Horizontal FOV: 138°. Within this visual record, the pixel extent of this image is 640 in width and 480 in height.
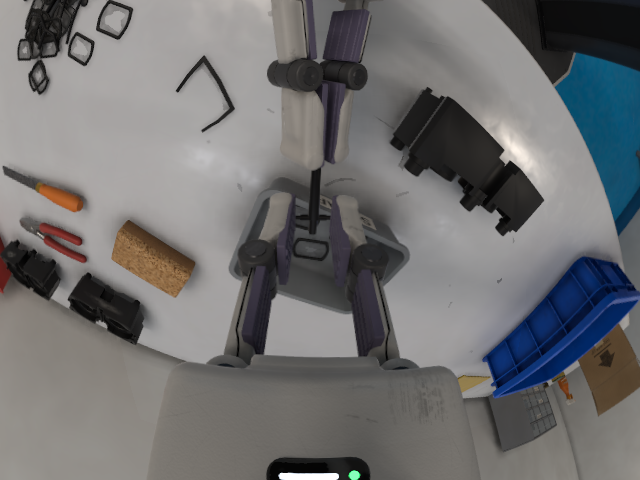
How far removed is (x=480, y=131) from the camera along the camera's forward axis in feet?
0.465

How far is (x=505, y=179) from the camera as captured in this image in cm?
17.0

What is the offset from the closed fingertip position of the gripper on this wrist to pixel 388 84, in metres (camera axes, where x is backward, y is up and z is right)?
(-0.059, 0.127, 0.062)

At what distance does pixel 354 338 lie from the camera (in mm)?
447

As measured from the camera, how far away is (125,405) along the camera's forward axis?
1.271ft

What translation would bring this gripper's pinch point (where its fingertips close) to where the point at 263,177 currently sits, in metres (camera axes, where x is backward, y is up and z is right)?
(-0.115, 0.055, -0.052)

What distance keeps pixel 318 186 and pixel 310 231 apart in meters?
0.033

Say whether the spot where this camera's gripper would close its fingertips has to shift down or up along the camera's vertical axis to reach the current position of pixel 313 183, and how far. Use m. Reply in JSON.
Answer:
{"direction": "up", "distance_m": 0.026}

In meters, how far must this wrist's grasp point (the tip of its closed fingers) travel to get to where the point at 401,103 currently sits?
0.154

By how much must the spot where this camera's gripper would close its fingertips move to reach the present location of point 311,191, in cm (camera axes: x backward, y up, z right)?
(-1.6, 2.2, -0.1)

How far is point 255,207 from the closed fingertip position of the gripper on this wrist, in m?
0.096

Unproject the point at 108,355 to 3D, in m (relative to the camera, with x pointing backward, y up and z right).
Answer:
(-0.439, -0.269, -0.493)

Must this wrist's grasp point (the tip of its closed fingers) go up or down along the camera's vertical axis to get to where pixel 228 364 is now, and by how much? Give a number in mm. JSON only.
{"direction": "down", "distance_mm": 39}

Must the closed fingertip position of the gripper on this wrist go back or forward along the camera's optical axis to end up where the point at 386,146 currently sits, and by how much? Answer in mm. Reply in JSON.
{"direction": "forward", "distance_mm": 97}

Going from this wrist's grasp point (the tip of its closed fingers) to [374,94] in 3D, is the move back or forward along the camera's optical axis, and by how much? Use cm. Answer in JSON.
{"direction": "forward", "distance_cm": 6.5}

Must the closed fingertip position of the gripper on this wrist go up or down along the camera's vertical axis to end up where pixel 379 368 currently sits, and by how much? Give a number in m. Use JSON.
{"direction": "down", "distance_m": 0.037}

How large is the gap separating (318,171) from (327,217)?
0.033 meters

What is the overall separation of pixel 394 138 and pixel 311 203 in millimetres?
107

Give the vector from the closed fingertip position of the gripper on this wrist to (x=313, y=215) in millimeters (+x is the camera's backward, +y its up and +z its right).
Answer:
(-26, 9, 0)

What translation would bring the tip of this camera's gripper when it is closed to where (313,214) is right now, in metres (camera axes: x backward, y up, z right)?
(-0.025, 0.010, 0.000)
